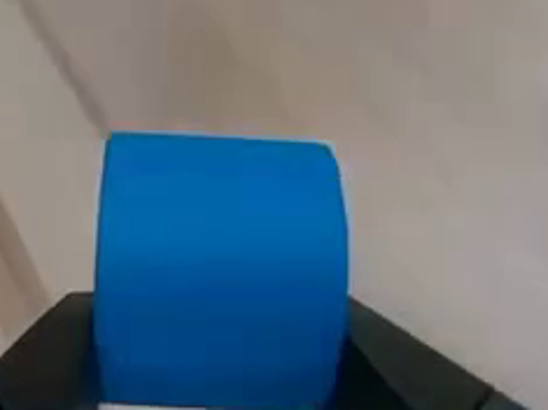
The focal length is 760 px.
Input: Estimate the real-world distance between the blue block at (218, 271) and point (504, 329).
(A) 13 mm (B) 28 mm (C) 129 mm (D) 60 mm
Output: C
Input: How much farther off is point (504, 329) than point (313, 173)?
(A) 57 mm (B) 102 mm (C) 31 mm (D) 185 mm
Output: B
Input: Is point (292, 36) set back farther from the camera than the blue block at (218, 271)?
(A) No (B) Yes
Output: B
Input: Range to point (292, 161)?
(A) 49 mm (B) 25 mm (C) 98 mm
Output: C
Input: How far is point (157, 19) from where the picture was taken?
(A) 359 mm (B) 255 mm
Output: B
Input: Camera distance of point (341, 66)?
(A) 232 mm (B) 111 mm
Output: A
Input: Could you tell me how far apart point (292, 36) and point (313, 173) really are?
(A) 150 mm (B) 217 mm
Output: A
